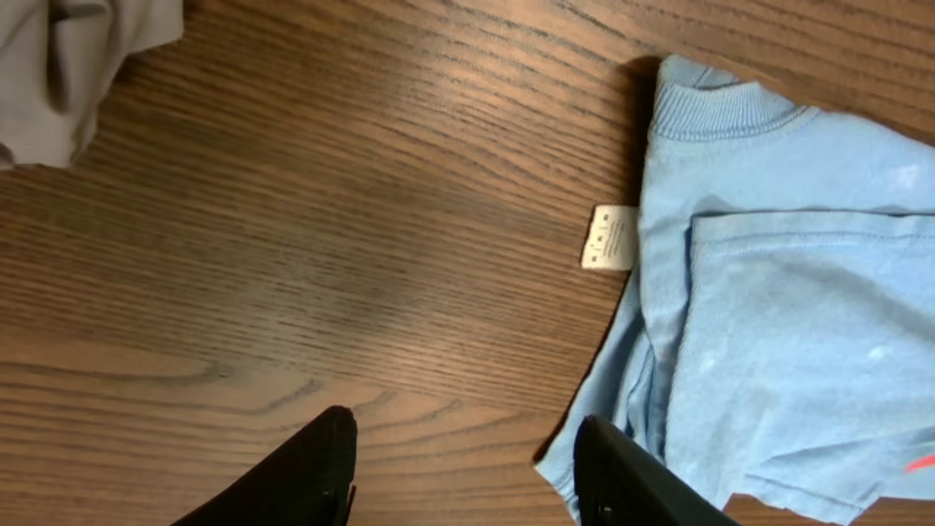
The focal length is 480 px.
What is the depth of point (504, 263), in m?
0.187
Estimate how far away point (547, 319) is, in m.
0.200
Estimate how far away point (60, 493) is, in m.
0.199
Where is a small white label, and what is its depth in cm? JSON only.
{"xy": [608, 254], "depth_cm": 19.2}
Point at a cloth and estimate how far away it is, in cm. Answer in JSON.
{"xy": [761, 377], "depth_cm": 20.4}
